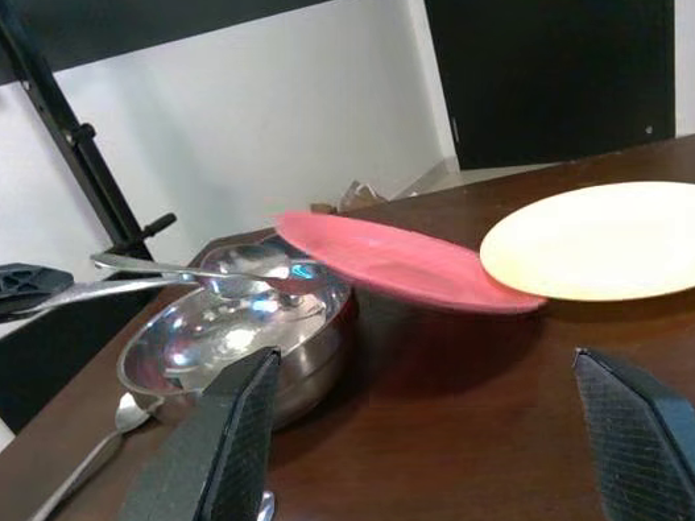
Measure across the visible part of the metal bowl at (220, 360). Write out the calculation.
True size ≈ 15.4 cm
Edge pixels: (117, 372), (351, 345)
Size in the image = √((351 − 117)² + (372 − 345)²) = 236 px
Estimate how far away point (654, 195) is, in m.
0.460
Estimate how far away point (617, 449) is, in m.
0.089
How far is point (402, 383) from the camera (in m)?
0.363
